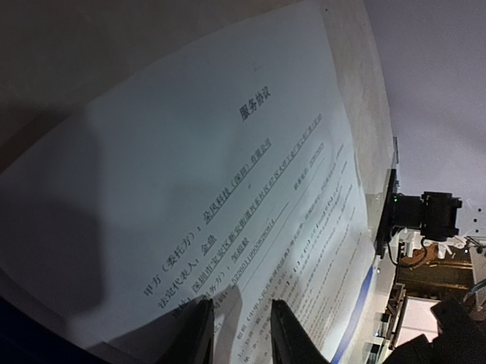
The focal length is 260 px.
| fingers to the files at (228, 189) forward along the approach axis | 2.6 centimetres |
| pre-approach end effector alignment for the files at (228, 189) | Left: 0.5 centimetres, up: 4.1 centimetres |
